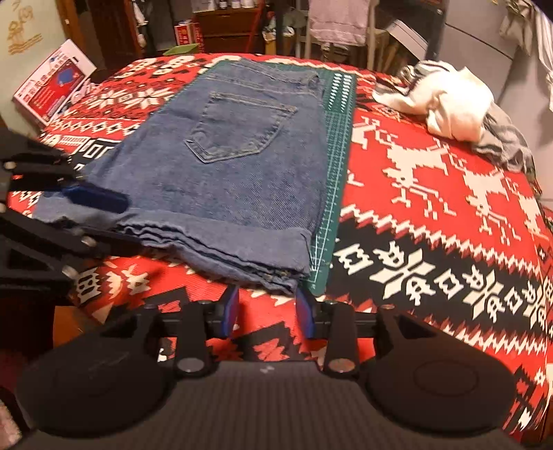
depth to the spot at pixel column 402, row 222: 8.8 inches
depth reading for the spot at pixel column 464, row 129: 10.3 inches
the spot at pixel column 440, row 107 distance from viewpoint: 10.9 inches
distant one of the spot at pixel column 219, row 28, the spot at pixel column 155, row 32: The spot at pixel column 155, row 32
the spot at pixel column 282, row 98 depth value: 12.2 inches
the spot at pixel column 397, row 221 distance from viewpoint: 8.8 inches
